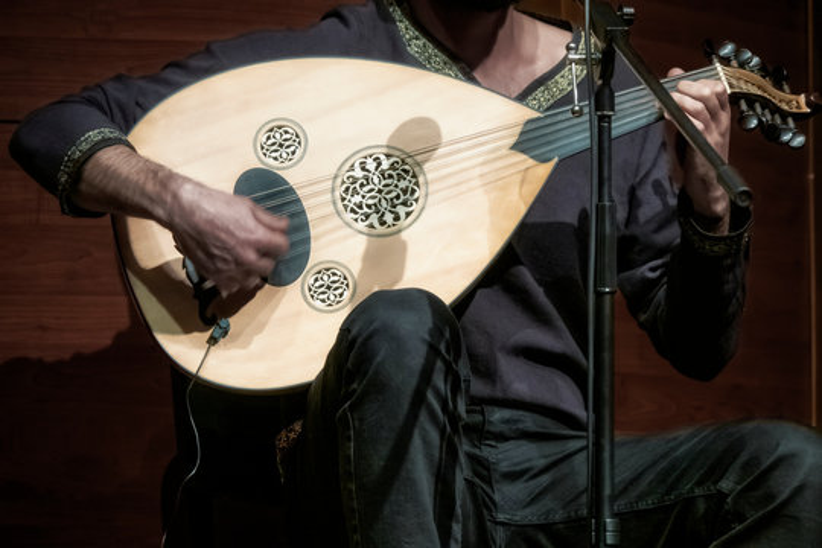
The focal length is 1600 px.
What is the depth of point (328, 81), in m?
1.69
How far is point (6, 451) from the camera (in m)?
1.96
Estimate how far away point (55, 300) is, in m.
2.01
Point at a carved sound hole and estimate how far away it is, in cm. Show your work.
Position in the image: (379, 191)
Endpoints: (338, 207), (422, 174)
Size in the image = √((422 − 338)² + (207 − 174)²) = 90 px
True size ≈ 9.2 cm
Depth = focal length × true size ÷ size in the image = 1600 × 9.2 ÷ 90 = 163.6 cm
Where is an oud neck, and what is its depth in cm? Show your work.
Position in the image: (579, 128)
Endpoints: (516, 149), (722, 73)
Size in the image = √((722 − 516)² + (149 − 73)²) = 220 px
True size ≈ 22.9 cm
Depth = focal length × true size ÷ size in the image = 1600 × 22.9 ÷ 220 = 166.5 cm
